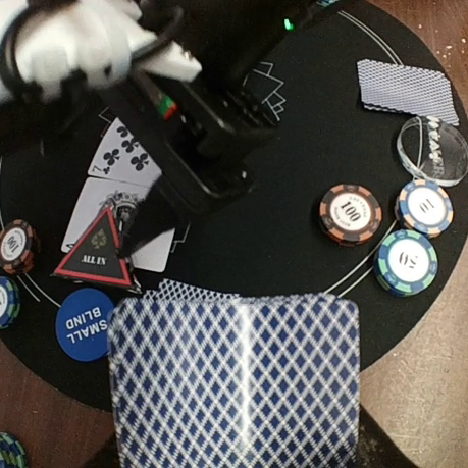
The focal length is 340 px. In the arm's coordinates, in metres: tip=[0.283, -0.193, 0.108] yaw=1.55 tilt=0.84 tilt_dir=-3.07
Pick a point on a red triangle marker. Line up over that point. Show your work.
Red triangle marker: at (93, 263)
Spot straight below the gripper: (250, 411)
Gap right in the image ≈ -0.112 m
Gap up in the image ≈ 0.076 m
Image right, in the arm's axes = (cos(yaw), sin(yaw)) = (cos(1.55), sin(1.55)) = (0.021, 1.000)
Image up, in the arm's axes = (-sin(yaw), cos(yaw)) = (-1.000, 0.021)
Move = gap right × image right + gap up × image up = -0.112 × (0.021, 1.000) + 0.076 × (-1.000, 0.021) = (-0.078, -0.110) m
New position = tip + move = (0.283, -0.193) + (-0.078, -0.110) = (0.205, -0.303) m
Distance to move = √((-0.078)² + (-0.110)²) = 0.135 m
Lined up before moving (within 0.02 m)? 0.135 ≥ 0.02, so no
